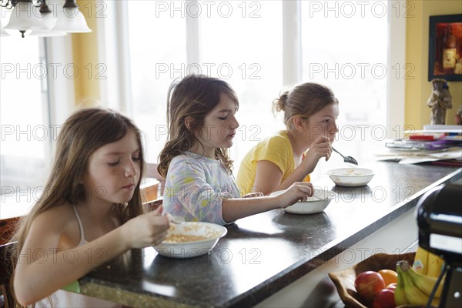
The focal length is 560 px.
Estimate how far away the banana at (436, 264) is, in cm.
137.1
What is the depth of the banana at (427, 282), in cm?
120.9
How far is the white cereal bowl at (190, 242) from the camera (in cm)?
126.3
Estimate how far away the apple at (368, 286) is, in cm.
132.3
